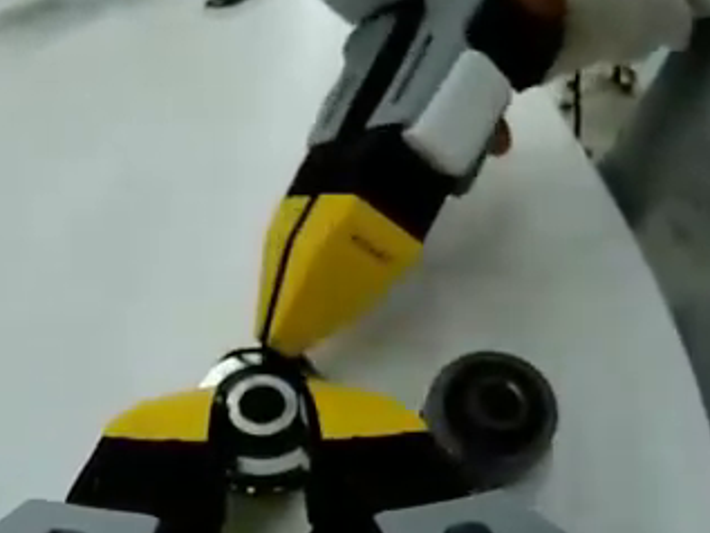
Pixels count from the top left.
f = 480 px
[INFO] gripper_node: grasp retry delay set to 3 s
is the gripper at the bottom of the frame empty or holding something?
It's holding a round part between its fingers.
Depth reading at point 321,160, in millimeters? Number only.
151
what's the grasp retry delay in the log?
3 s
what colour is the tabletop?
The tabletop is white.
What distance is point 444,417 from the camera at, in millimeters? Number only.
131
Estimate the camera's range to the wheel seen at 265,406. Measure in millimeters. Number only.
127
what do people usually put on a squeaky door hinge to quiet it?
oil or another lubricant
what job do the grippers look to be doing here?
handling or assembling a small round part
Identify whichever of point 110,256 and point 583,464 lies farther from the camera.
point 110,256
